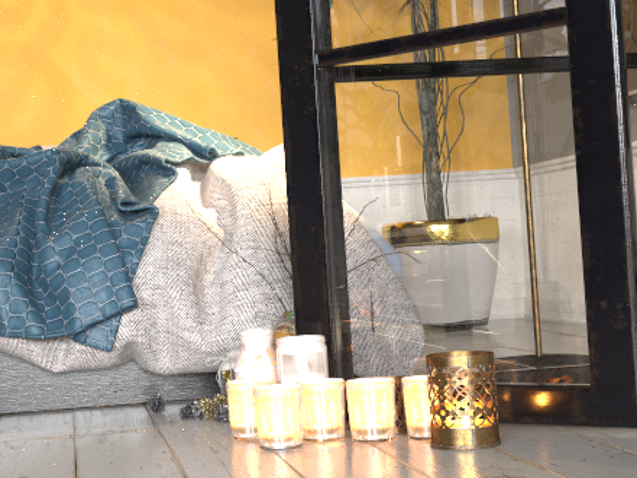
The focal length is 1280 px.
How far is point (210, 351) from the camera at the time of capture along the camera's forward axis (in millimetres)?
2640

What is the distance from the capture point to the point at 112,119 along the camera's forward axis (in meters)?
3.29

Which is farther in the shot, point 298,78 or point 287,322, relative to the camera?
point 287,322

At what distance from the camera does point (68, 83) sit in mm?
4896

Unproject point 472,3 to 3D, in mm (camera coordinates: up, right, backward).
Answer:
(391, 254, -2153)

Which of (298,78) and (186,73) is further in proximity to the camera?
(186,73)

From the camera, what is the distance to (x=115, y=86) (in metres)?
4.93

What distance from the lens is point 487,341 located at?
2156 millimetres

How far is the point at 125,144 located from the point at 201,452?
1.41m

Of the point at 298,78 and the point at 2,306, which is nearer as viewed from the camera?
the point at 298,78

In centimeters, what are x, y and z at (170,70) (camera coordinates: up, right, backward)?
(66, -58, -497)

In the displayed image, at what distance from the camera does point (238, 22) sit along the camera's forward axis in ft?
16.5

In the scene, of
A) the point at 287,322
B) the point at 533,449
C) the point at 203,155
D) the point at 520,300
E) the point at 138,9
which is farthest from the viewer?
the point at 138,9

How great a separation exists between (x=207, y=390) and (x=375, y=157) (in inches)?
31.7

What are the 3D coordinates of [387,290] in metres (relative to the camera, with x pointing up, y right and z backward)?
(-0.09, 0.12, -2.26)

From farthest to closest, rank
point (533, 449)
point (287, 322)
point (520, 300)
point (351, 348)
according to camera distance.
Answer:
1. point (287, 322)
2. point (351, 348)
3. point (520, 300)
4. point (533, 449)

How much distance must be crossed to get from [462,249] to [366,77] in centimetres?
35

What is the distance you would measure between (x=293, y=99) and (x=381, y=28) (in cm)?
22

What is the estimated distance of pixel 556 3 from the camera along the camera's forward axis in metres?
2.07

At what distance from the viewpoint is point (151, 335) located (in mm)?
2659

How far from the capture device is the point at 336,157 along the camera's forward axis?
2315mm

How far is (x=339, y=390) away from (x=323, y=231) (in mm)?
342

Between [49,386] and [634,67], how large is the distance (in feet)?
4.50
